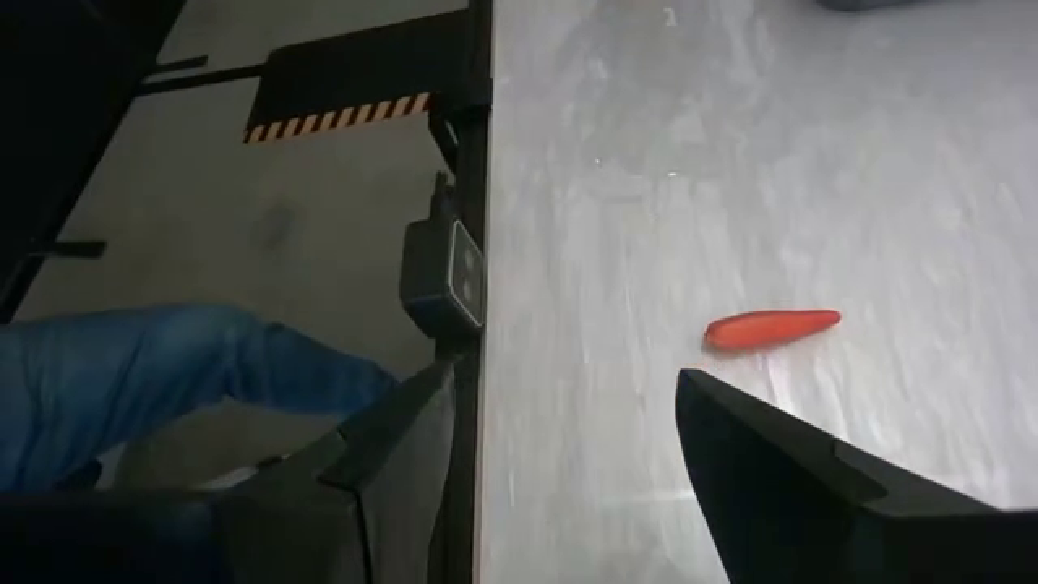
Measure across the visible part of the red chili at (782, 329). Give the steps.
Physical span ≈ 5.5 cm
Edge pixels: (704, 332), (827, 328)
Apparent span = sqrt((827 - 704)^2 + (332 - 328)^2) = 123 px
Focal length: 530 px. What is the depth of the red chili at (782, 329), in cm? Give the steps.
Distance = focal length * physical span / apparent span = 530 * 5.5 / 123 = 23.7 cm
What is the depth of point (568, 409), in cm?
24.1
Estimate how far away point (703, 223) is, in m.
0.277
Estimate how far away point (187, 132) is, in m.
1.798
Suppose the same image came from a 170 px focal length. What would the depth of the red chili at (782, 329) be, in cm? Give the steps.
Distance = focal length * physical span / apparent span = 170 * 5.5 / 123 = 7.6 cm
